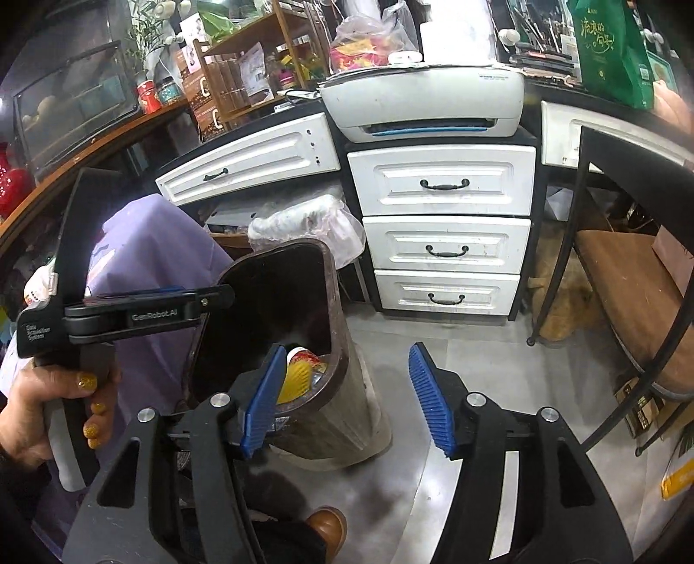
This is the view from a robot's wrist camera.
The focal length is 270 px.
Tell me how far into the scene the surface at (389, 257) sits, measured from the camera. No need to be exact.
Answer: Maybe 734mm.
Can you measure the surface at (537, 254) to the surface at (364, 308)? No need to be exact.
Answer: I'd say 645mm.
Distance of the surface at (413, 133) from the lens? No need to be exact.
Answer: I'd estimate 474mm.
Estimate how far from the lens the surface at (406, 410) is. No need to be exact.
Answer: Estimated at 682mm.
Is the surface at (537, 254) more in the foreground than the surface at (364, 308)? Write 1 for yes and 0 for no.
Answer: 1
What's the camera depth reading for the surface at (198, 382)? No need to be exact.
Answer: About 283mm.
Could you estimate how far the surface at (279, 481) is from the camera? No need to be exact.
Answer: The depth is 595mm.
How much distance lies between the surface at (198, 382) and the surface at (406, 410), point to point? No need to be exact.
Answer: Roughly 586mm.
